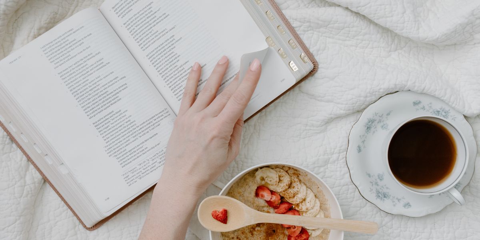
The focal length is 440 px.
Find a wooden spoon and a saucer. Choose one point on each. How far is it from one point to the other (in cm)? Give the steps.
Wooden spoon: pixel (254, 217), depth ≈ 49.9 cm
Saucer: pixel (374, 159), depth ≈ 54.1 cm
Offset in the image plane ≈ 16.3 cm
Depth offset = 54.1 − 49.9 = 4.2 cm
Straight-line distance = √(offset in the image plane² + depth offset²) = √(16.3² + 4.2²) = 16.8 cm
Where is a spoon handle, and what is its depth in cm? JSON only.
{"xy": [319, 222], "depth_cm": 49.1}
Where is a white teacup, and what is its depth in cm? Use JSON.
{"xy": [456, 167], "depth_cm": 51.3}
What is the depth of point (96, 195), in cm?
54.1
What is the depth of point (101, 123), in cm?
53.4
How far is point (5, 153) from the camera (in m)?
0.574
